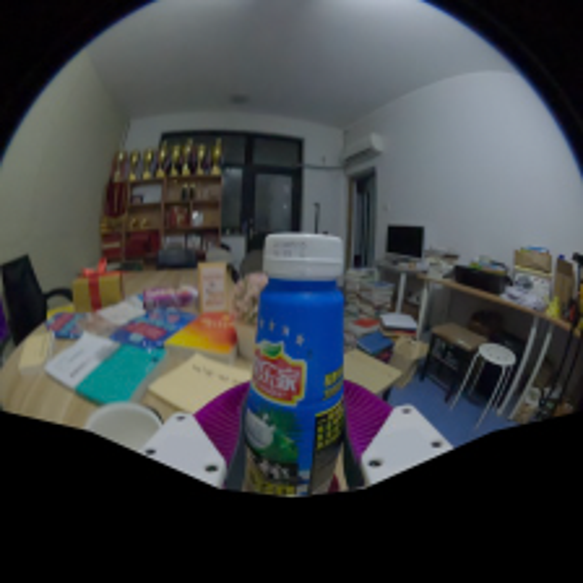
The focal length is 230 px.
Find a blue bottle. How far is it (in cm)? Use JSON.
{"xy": [300, 352], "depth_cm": 8.5}
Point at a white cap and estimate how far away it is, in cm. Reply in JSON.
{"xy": [303, 256], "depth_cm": 8.6}
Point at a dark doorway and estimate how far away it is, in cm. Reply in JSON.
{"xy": [274, 196], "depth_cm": 330.2}
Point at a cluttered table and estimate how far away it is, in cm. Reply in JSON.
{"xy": [144, 365], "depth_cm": 31.0}
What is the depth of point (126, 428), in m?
0.148
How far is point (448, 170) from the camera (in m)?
1.578
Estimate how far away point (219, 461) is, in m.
0.060
